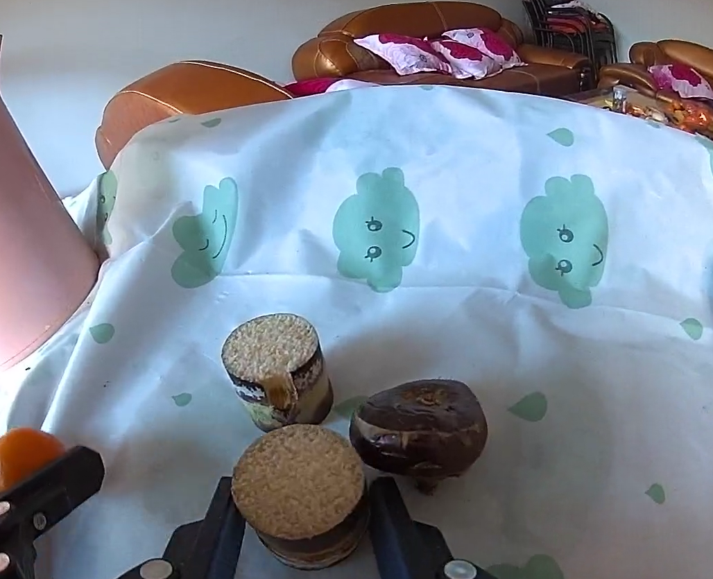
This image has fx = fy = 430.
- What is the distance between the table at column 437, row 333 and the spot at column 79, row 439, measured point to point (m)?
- Estimated: 0.158 metres.
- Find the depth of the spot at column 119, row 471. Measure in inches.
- 5.2 inches, roughly.
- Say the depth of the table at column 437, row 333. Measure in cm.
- Close to 16.7 centimetres.
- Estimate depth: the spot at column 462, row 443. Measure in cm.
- 10.7 centimetres or so.
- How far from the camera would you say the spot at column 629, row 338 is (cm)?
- It's about 15.2 centimetres away.
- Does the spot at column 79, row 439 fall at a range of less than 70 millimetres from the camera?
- no
